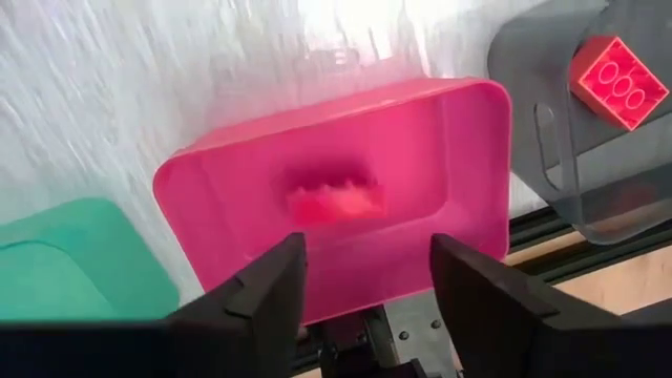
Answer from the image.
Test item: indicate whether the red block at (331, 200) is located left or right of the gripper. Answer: Left
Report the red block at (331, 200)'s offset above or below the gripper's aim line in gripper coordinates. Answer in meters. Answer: Down 0.03 meters
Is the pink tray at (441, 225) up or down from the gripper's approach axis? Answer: Down
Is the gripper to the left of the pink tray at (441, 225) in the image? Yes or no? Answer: Yes
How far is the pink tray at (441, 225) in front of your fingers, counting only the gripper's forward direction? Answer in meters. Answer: 0.15 meters
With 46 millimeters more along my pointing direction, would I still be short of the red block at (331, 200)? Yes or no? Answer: Yes
